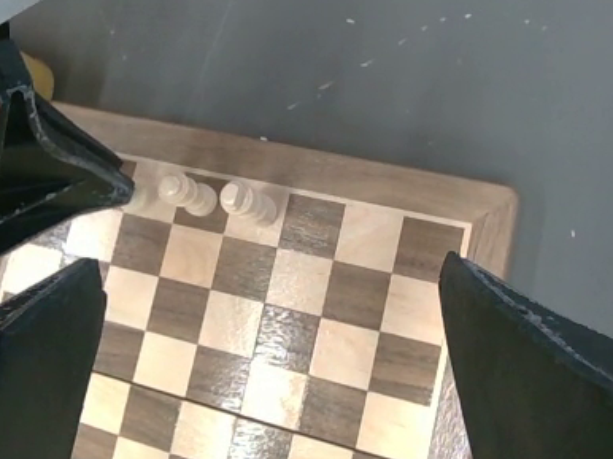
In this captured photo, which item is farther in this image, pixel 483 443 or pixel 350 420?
pixel 350 420

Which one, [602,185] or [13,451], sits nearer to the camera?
[13,451]

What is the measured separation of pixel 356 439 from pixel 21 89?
0.223 metres

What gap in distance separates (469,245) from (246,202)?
11.3 cm

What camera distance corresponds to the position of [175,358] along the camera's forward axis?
336 millimetres

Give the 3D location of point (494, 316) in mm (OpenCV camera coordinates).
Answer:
(34, 15, 113)

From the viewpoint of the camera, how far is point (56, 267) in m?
0.354

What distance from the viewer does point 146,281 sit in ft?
1.126

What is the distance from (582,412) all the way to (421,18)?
12.30 inches

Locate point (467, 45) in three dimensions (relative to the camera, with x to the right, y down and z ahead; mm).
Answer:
(92, -105, 350)

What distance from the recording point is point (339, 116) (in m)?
0.359

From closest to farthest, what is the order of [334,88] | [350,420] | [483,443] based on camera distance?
[483,443], [350,420], [334,88]

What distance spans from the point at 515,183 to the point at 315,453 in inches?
6.90

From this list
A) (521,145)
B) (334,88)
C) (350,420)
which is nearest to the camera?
(350,420)

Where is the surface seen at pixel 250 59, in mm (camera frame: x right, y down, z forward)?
(-34, -104, 373)

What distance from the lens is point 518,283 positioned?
332mm

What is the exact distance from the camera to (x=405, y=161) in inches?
13.76

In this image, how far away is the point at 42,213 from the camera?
0.271 m

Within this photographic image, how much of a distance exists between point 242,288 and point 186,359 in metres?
0.048

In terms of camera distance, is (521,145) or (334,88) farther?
(334,88)

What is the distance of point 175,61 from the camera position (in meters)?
0.382

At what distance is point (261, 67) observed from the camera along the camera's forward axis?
37.1 cm

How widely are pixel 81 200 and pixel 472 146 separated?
207mm
